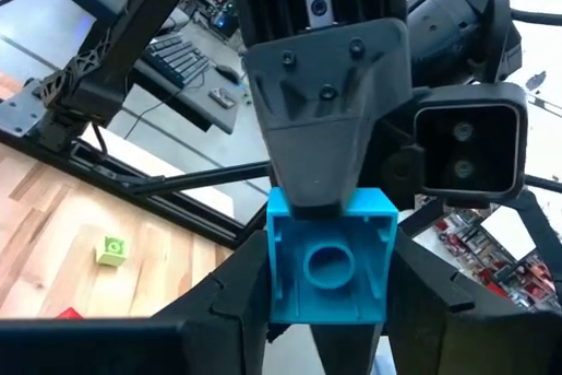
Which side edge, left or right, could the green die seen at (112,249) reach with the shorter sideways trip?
left
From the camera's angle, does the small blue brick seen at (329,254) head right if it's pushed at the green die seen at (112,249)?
no
